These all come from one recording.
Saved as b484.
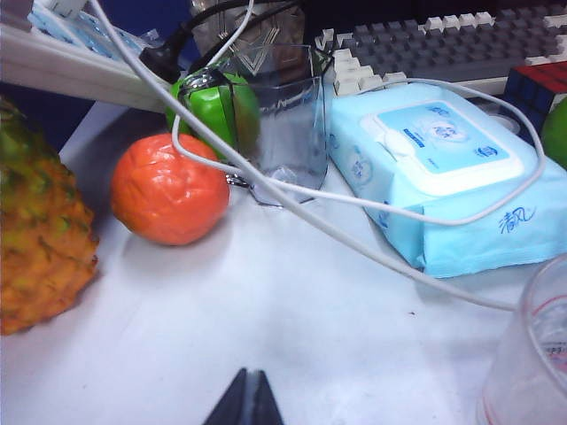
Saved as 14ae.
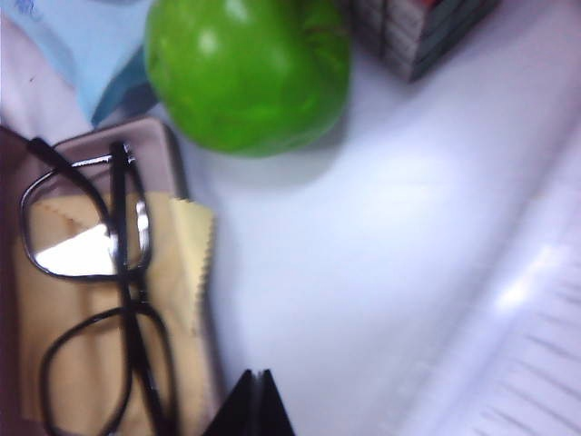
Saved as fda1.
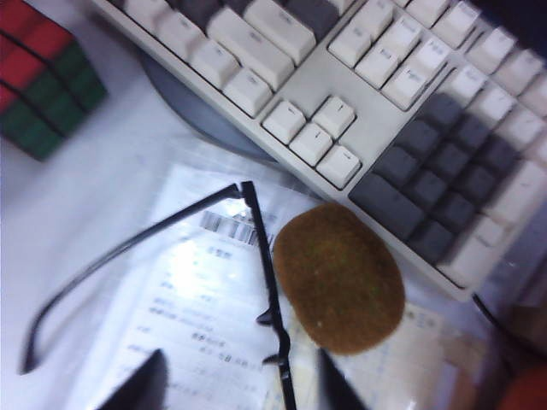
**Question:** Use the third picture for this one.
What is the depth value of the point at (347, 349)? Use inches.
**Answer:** roughly 6.9 inches

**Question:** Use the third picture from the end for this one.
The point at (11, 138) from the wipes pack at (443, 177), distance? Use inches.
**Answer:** roughly 9.6 inches

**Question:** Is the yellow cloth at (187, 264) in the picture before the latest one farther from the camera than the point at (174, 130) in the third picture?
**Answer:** no

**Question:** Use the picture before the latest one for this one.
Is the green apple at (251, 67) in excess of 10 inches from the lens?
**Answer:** no

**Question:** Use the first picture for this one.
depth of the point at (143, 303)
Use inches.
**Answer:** roughly 10.1 inches

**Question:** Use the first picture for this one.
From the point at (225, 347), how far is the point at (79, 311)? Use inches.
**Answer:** roughly 4.0 inches

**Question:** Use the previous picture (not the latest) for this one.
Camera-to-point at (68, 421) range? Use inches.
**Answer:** roughly 7.0 inches

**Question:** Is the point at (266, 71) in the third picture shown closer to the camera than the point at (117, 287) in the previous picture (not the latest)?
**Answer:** no

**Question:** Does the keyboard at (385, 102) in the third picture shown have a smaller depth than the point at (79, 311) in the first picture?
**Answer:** yes

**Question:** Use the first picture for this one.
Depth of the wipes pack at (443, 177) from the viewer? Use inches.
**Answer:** roughly 10.4 inches

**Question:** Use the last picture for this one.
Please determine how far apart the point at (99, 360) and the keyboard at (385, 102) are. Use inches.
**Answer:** roughly 8.1 inches

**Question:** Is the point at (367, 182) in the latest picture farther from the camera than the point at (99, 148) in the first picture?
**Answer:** no

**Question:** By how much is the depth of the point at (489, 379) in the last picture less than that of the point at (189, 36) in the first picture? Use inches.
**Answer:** 6.1 inches

